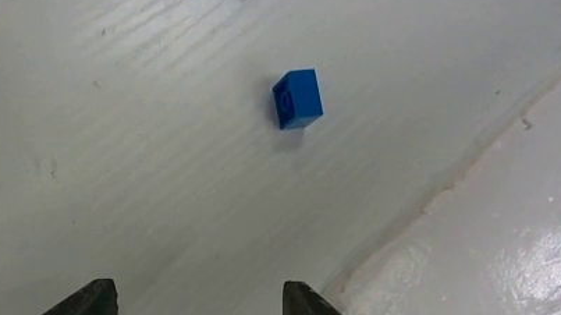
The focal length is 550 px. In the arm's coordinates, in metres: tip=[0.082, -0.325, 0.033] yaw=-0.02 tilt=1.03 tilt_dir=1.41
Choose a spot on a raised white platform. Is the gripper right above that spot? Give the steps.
Raised white platform: pixel (531, 254)
Where the gripper would land: (189, 294)
Gap right in the picture ~ 0.132 m
Gap up in the picture ~ 0.014 m
Picture right, in the arm's axes = (cos(yaw), sin(yaw)) = (cos(-0.02), sin(-0.02)) = (1.000, -0.020)
Picture up, in the arm's axes = (-sin(yaw), cos(yaw)) = (0.020, 1.000)
Move = gap right * picture right + gap up * picture up = 0.132 * (1.000, -0.020) + 0.014 * (0.020, 1.000) = (0.132, 0.011) m
New position = tip + move = (0.082, -0.325) + (0.132, 0.011) = (0.214, -0.314) m
Distance to move = sqrt(0.132**2 + 0.011**2) = 0.132 m
Lined up (within 0.02 m)? 0.132 >= 0.02, so no
